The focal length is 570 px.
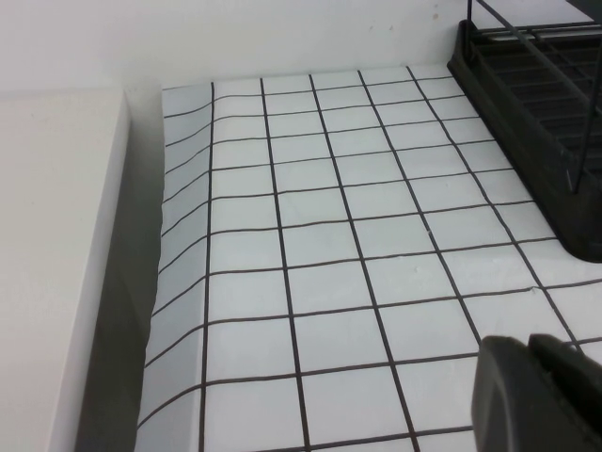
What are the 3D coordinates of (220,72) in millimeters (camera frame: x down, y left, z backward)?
(-170, 88, -613)

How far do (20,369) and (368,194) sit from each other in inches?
10.62

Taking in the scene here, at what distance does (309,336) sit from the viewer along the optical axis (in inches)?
13.60

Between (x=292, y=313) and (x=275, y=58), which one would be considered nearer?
(x=292, y=313)

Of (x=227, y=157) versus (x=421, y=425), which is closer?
(x=421, y=425)

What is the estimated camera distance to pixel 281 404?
31.1 centimetres

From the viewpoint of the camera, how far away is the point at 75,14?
55.7 centimetres

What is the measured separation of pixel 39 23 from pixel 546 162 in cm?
47.9

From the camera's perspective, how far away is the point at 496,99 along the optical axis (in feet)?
1.68

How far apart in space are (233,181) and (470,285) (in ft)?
0.69

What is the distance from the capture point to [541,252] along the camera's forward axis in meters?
0.39

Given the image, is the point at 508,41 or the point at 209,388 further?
the point at 508,41

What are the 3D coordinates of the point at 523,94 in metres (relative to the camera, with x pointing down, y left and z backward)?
(-0.131, -0.210, -0.550)

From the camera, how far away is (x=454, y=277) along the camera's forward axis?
14.92 inches

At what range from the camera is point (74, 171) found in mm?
495

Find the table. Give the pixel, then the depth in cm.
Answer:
(309, 264), 39.5 cm

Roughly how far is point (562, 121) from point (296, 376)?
0.35 meters

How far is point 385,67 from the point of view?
0.63m
